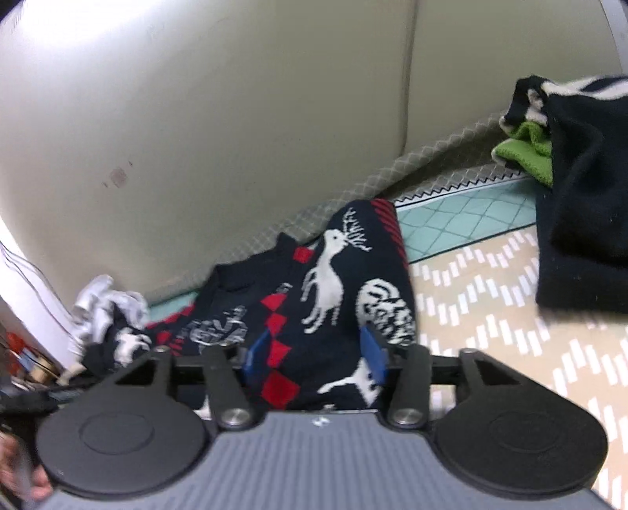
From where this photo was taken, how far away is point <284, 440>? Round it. About 5 cm.
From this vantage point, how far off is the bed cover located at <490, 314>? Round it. About 14 cm.
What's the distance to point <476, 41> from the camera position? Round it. About 22 cm.
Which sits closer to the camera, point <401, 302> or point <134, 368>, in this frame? Point <134, 368>.
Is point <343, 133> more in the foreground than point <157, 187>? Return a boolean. True
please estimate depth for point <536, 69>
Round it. About 21 cm.
